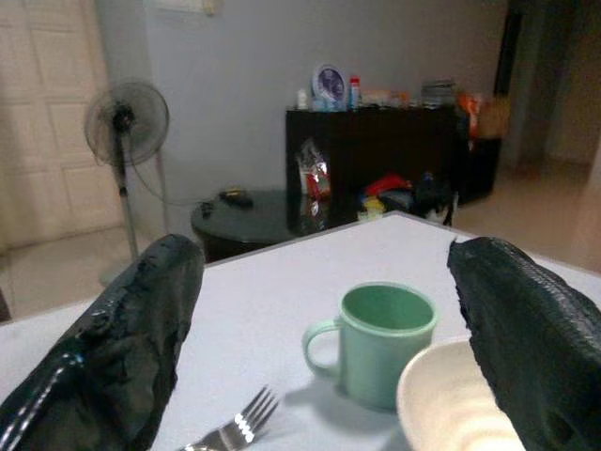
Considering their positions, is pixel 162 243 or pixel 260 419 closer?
pixel 162 243

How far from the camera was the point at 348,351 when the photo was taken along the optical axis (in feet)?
1.04

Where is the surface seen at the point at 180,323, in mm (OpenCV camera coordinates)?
(-26, 22, 82)

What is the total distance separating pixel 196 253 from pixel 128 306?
31 millimetres

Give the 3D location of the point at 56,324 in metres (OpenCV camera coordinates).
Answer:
(-0.269, 0.113, 0.417)

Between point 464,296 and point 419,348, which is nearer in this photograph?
point 464,296

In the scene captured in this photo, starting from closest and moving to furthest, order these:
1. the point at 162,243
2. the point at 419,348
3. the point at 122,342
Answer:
the point at 122,342 → the point at 162,243 → the point at 419,348

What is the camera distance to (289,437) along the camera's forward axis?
282 mm

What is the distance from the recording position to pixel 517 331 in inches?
2.77

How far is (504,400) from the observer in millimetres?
80

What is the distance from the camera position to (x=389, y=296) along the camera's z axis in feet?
1.18

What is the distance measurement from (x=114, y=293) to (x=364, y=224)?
679 millimetres

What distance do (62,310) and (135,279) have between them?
457 mm

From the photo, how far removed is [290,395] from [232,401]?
0.05 meters

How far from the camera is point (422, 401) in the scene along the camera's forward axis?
0.899 feet

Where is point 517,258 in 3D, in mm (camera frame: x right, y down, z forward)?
(44, 8, 78)

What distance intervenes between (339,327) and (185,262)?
258 millimetres

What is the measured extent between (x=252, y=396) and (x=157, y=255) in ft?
0.91

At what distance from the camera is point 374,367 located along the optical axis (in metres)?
0.30

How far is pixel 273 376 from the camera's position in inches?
13.45

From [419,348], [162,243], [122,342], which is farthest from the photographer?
[419,348]

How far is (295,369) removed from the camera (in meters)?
0.35

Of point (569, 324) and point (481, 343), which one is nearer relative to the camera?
point (569, 324)
